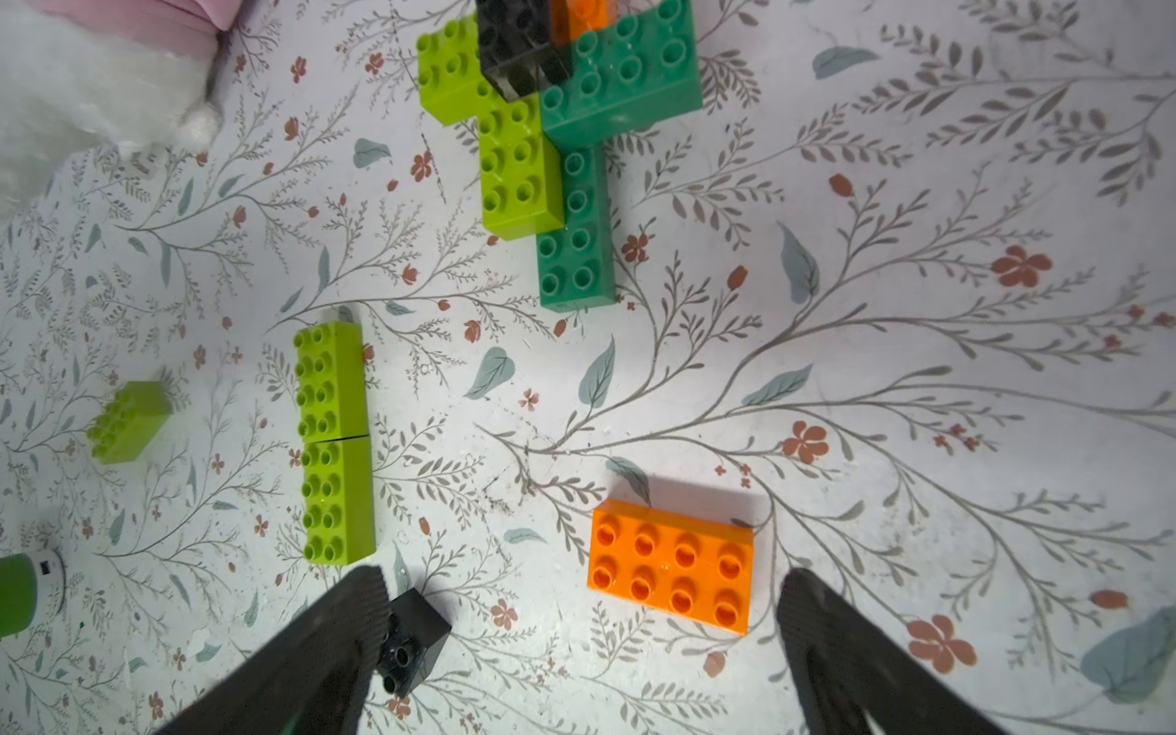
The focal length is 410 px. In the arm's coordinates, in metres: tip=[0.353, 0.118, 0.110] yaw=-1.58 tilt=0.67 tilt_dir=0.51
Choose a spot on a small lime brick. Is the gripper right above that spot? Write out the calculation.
Small lime brick: at (127, 421)
Going straight down, the gripper lands at: (661, 510)
Gap right in the picture ≈ -0.405 m
Gap up in the picture ≈ 0.027 m
Picture right, in the arm's axes = (cos(yaw), sin(yaw)) = (cos(-1.58), sin(-1.58)) = (-0.009, -1.000)
Picture up, in the arm's axes = (-sin(yaw), cos(yaw)) = (1.000, -0.009)
Move = gap right × picture right + gap up × picture up = -0.405 × (-0.009, -1.000) + 0.027 × (1.000, -0.009) = (0.031, 0.405) m
Goal = tip + move = (0.353, 0.118) + (0.031, 0.405) = (0.384, 0.523) m
Length of the move = √(0.031² + 0.405²) = 0.406 m
Lined up (within 0.02 m)? 0.406 ≥ 0.02, so no
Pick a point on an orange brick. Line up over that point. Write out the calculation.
Orange brick: at (672, 568)
Going straight down, the gripper lands at: (661, 510)
Gap right in the picture ≈ 0.005 m
Gap up in the picture ≈ -0.019 m
Picture right, in the arm's axes = (cos(yaw), sin(yaw)) = (cos(-1.58), sin(-1.58)) = (-0.009, -1.000)
Picture up, in the arm's axes = (-sin(yaw), cos(yaw)) = (1.000, -0.009)
Move = gap right × picture right + gap up × picture up = 0.005 × (-0.009, -1.000) + (-0.019) × (1.000, -0.009) = (-0.019, -0.005) m
Goal = tip + move = (0.353, 0.118) + (-0.019, -0.005) = (0.334, 0.113) m
Length of the move = √((-0.019)² + (-0.005)²) = 0.01965 m
Already lined up (within 0.02 m)? 0.01965 < 0.02, so yes
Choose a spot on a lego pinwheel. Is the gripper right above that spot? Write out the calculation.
Lego pinwheel: at (546, 127)
Going straight down, the gripper lands at: (661, 510)
Gap right in the picture ≈ -0.039 m
Gap up in the picture ≈ 0.149 m
Picture right, in the arm's axes = (cos(yaw), sin(yaw)) = (cos(-1.58), sin(-1.58)) = (-0.009, -1.000)
Picture up, in the arm's axes = (-sin(yaw), cos(yaw)) = (1.000, -0.009)
Move = gap right × picture right + gap up × picture up = -0.039 × (-0.009, -1.000) + 0.149 × (1.000, -0.009) = (0.149, 0.038) m
Goal = tip + move = (0.353, 0.118) + (0.149, 0.038) = (0.502, 0.156) m
Length of the move = √(0.149² + 0.038²) = 0.154 m
Lined up (within 0.02 m)? 0.154 ≥ 0.02, so no
